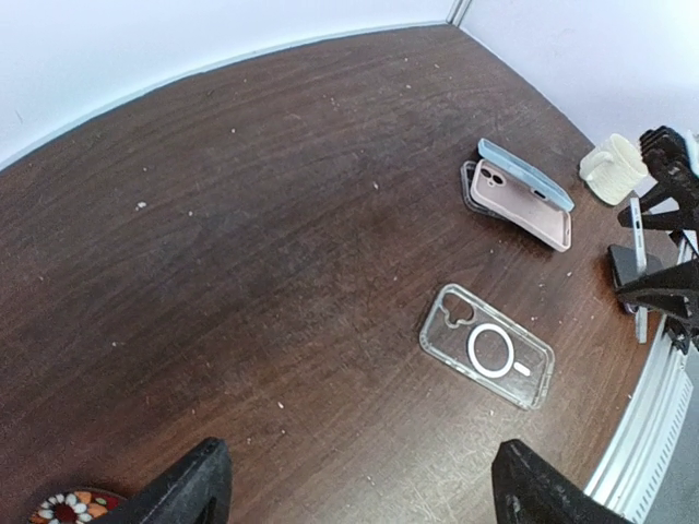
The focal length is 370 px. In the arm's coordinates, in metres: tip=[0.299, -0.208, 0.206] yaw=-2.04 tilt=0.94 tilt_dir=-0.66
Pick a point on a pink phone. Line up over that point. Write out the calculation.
Pink phone: pixel (496, 190)
Where the gripper would land: (298, 455)
Error right in the picture: about 0.217 m
Error up in the picture: about 0.297 m
Picture right, in the arm's axes = (cos(yaw), sin(yaw)) = (cos(-2.04), sin(-2.04)) = (-0.452, -0.892)
Picture up, in the arm's axes = (-sin(yaw), cos(yaw)) = (0.892, -0.452)
Move = error right * picture right + error up * picture up = 0.217 * (-0.452, -0.892) + 0.297 * (0.892, -0.452) = (0.167, -0.328) m
Goal = tip + move = (0.299, -0.208) + (0.167, -0.328) = (0.466, -0.536) m
Distance to move = sqrt(0.167^2 + (-0.328)^2) = 0.368 m
Already lined up (within 0.02 m)? 0.368 >= 0.02, so no
